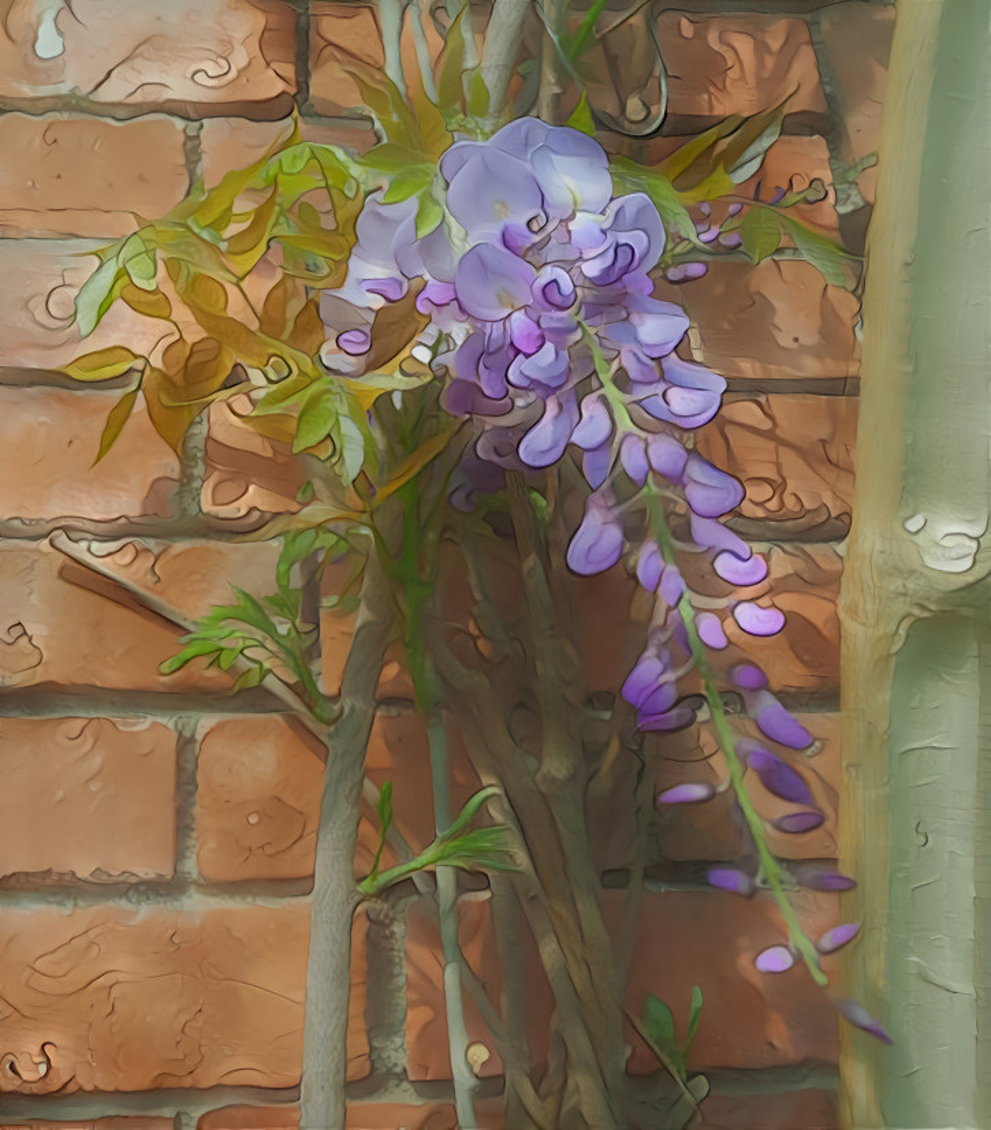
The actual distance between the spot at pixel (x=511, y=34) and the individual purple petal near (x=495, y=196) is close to 8.3 centimeters.
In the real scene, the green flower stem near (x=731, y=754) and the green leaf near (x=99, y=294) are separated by 25.6 centimeters, point to point.
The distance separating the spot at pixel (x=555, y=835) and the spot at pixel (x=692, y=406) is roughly 15.8 centimeters.
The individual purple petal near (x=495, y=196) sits 51.2 centimeters from the camera.
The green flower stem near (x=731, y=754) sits 52.6 centimeters from the camera.
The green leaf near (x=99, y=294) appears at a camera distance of 52.5 centimeters.
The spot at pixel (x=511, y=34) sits 56.1 centimeters from the camera.
